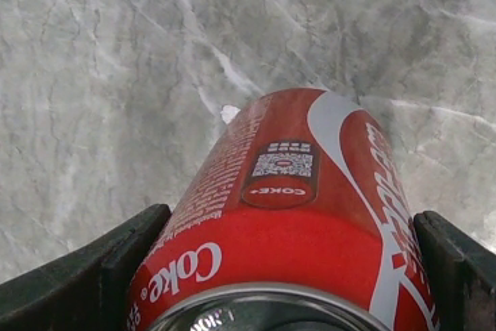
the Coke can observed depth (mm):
98
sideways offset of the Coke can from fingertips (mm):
left by 3
